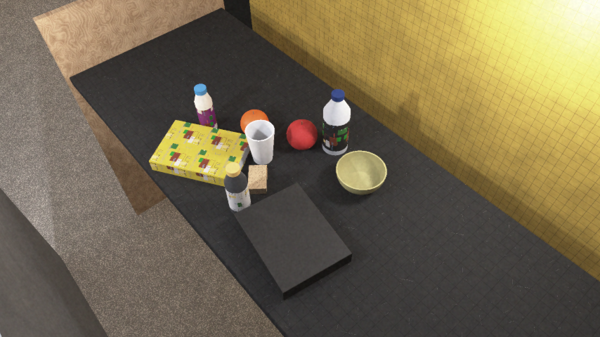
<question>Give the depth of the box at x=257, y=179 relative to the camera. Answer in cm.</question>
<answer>110.5 cm</answer>
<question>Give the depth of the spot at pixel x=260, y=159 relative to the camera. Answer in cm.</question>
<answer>114.0 cm</answer>
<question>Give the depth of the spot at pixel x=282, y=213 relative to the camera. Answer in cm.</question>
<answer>102.6 cm</answer>
